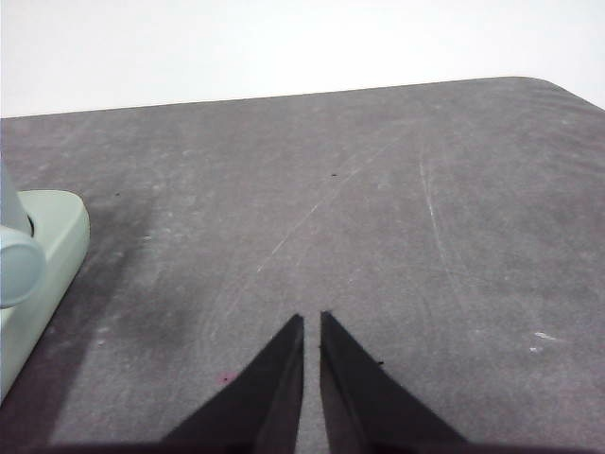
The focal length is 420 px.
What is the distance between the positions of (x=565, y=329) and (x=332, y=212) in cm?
20.4

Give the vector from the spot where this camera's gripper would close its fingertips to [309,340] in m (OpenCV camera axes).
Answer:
(-0.001, 0.044, 0.148)

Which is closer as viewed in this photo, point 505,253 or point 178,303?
point 178,303

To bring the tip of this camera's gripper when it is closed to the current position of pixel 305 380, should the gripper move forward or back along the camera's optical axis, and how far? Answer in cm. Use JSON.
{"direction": "forward", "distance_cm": 12.4}

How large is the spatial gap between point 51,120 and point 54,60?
0.296 ft

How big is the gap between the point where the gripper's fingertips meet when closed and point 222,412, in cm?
5.2

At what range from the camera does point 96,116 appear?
0.650 m

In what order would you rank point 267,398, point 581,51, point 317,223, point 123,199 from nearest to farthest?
point 267,398
point 317,223
point 123,199
point 581,51

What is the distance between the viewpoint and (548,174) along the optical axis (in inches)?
17.18

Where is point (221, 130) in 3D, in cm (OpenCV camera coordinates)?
(-12.0, -12.8, 57.7)

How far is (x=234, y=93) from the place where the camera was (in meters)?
0.688

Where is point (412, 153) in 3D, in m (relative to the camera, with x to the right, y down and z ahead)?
(0.118, -0.083, 0.492)

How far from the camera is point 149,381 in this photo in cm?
25.1

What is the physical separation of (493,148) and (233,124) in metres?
0.339

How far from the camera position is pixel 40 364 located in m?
0.264

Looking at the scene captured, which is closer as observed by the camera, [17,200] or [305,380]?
[305,380]

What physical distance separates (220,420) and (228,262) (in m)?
0.273

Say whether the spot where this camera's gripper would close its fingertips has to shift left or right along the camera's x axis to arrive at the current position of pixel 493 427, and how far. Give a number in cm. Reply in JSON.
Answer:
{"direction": "right", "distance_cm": 9.3}

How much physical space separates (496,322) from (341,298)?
4.01 inches

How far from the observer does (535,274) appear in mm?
312

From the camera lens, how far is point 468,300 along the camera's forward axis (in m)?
0.294

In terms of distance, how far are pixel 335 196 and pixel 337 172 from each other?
0.052 m

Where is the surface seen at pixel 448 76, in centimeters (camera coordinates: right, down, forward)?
(22.7, -24.6, 70.4)

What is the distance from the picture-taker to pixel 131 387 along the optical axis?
0.248m

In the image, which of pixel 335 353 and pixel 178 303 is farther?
pixel 178 303

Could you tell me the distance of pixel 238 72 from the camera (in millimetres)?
672

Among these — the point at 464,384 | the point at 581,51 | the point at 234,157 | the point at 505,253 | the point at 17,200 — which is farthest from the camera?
the point at 581,51
